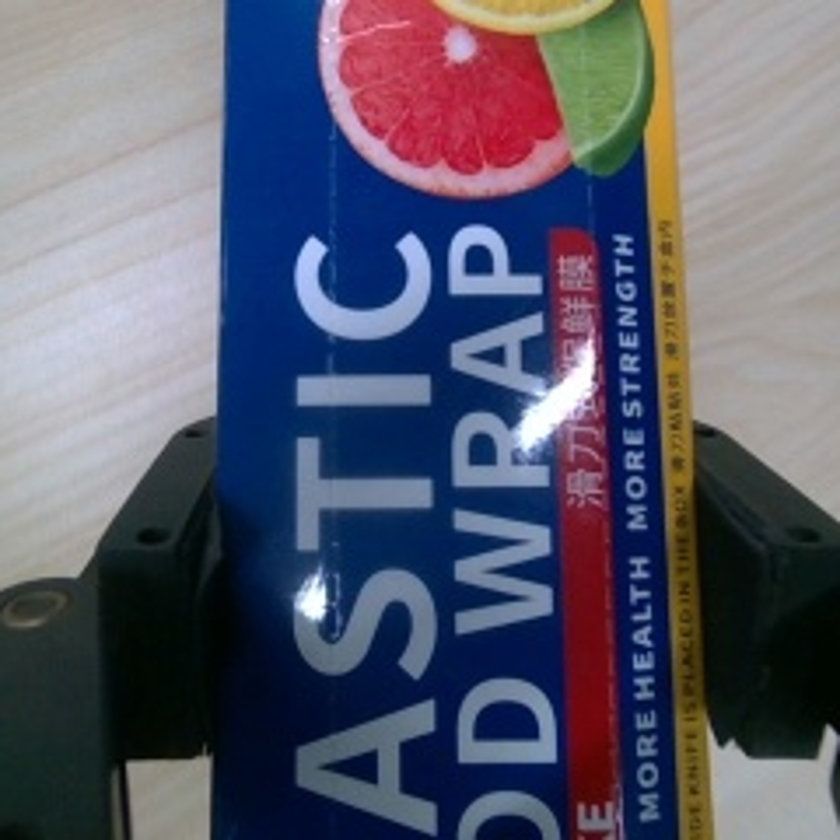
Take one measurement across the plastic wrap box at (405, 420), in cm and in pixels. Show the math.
Actual size ~ 5.3 cm
Opposite edges: (218, 420), (691, 420)
Apparent size = 691 - 218 = 473 px
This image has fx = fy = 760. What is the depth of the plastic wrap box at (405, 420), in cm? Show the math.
Depth = focal length * actual size / apparent size = 760 * 5.3 / 473 = 8.5 cm
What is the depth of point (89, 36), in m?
0.18
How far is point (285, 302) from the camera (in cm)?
8.6
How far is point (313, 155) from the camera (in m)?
0.09
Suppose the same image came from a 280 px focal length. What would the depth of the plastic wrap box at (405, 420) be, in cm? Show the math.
Depth = focal length * actual size / apparent size = 280 * 5.3 / 473 = 3.1 cm
